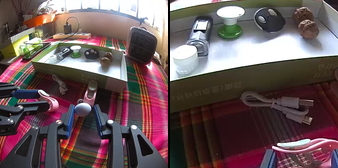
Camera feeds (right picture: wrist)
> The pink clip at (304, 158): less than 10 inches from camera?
yes
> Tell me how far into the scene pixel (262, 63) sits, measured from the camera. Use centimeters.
14.3 centimeters or so.
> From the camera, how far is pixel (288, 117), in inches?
Around 6.0 inches.
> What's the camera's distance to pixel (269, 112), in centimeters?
15.8 centimeters.
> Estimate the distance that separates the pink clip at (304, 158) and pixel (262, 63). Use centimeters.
Around 7.7 centimeters.
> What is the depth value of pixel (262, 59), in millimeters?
Somewhere near 205 millimeters.
